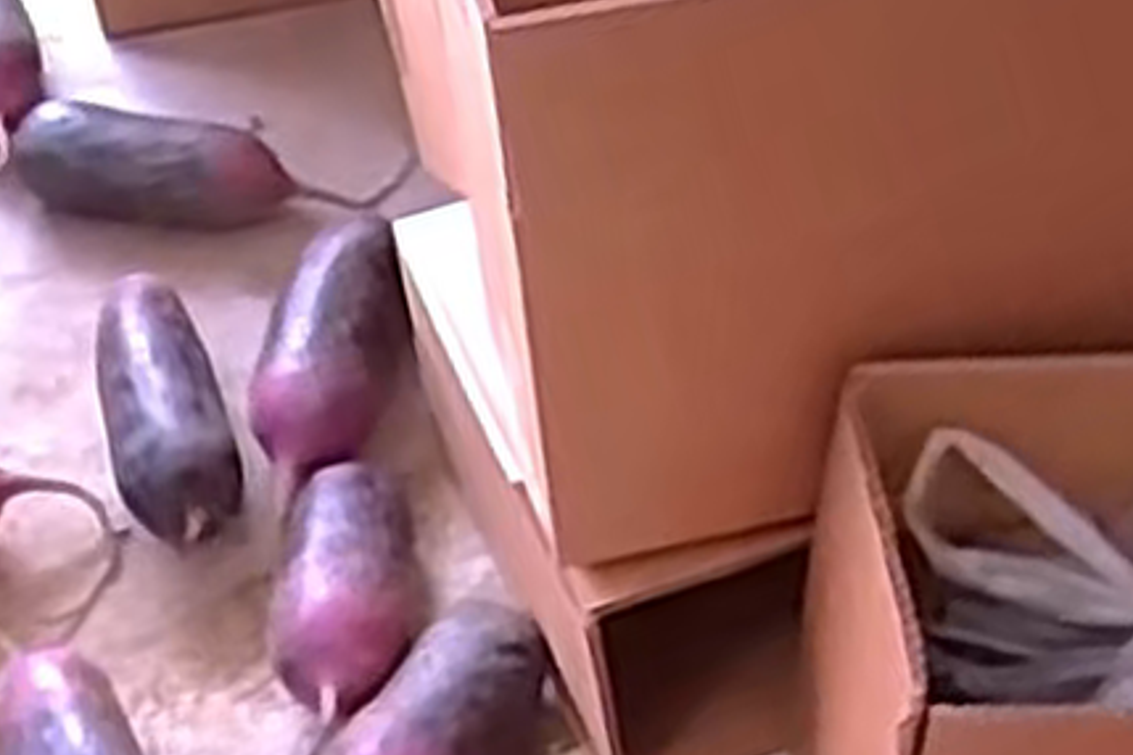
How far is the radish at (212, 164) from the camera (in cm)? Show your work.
Endpoints: (10, 133), (399, 190)
True size ≈ 22.4 cm
Size in pixels = √((399 - 10)² + (190 - 133)²) = 393 px
Focal length ≈ 1930 px
Depth = focal length × true size / size in pixels = 1930 × 22.4 / 393 = 110.0 cm
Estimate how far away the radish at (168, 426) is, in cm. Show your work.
Endpoints: (129, 275), (195, 543)
True size ≈ 14.0 cm
Size in pixels = √((195 - 129)² + (543 - 275)²) = 276 px
Depth = focal length × true size / size in pixels = 1930 × 14.0 / 276 = 97.9 cm
